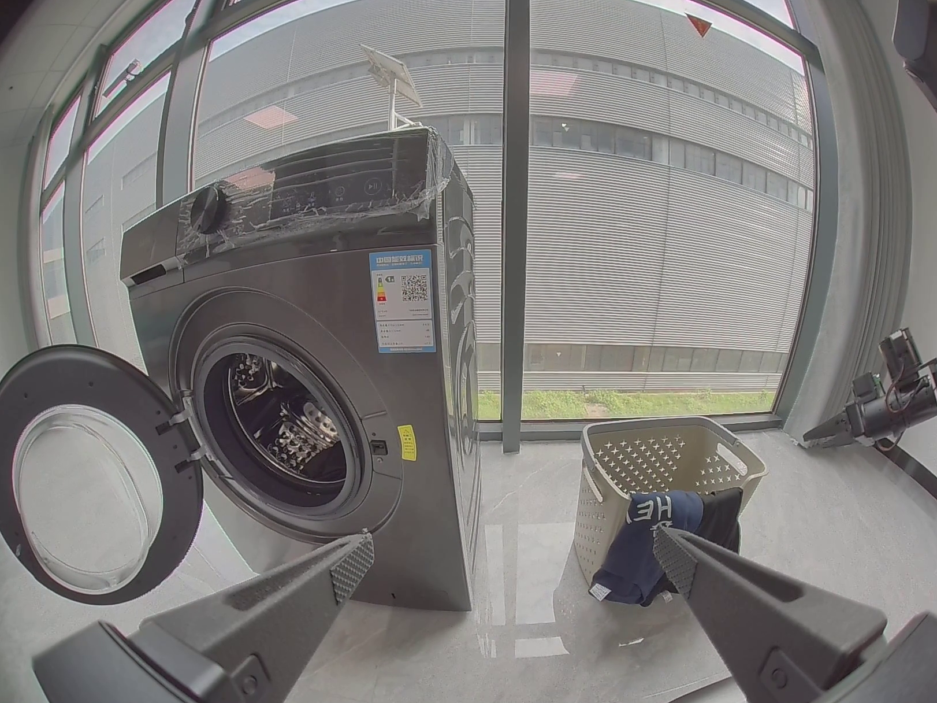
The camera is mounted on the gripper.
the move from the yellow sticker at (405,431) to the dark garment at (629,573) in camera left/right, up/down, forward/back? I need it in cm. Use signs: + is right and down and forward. (34.2, 27.3, 9.3)
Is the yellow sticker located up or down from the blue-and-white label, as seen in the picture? down
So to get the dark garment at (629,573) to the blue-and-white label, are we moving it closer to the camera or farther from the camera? closer
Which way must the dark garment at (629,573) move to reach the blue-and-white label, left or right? left
